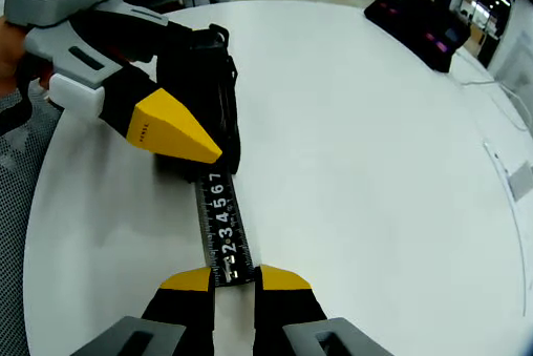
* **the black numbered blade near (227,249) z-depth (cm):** 11.2
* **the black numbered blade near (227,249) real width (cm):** 2.4
